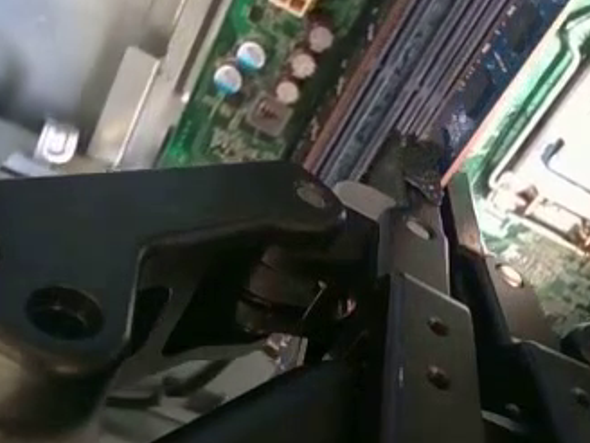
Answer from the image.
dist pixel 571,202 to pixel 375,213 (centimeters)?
~11.5 centimeters.
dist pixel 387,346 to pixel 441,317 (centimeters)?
~1.3 centimeters.
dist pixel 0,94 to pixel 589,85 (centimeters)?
~18.2 centimeters.
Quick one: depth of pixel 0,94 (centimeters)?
~24.0 centimeters.
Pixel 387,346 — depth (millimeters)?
~85 millimeters.
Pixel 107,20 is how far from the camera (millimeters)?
~224 millimeters.
